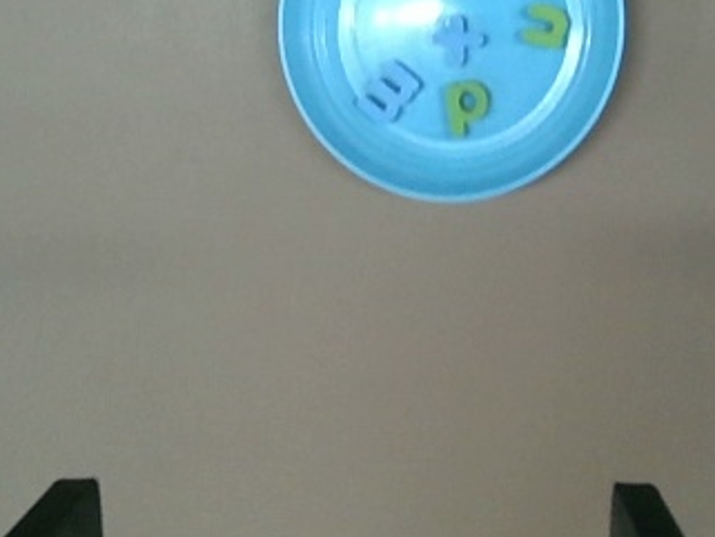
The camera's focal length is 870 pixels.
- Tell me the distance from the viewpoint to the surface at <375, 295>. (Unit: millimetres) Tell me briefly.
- Maybe 561 mm.
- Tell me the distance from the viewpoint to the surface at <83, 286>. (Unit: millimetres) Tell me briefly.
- Maybe 606 mm.
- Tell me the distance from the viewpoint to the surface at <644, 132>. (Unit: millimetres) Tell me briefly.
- Maybe 497 mm.
